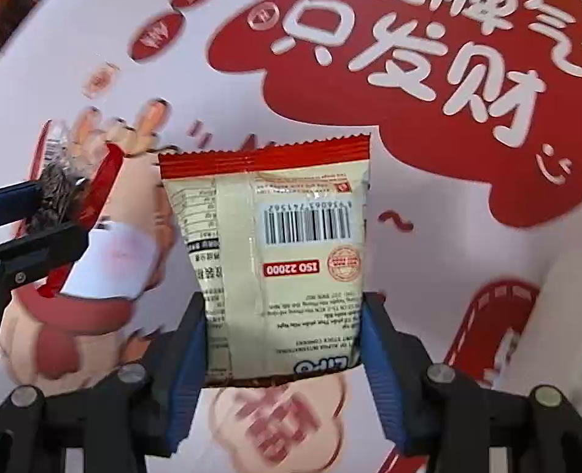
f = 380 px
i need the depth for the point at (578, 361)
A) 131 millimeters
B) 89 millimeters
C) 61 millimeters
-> A) 131 millimeters
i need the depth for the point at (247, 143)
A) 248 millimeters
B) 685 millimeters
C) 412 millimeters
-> A) 248 millimeters
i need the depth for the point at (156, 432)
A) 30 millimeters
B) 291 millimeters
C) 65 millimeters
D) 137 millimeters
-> C) 65 millimeters
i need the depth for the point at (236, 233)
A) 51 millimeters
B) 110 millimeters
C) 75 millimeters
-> B) 110 millimeters
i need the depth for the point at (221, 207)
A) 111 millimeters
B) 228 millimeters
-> A) 111 millimeters
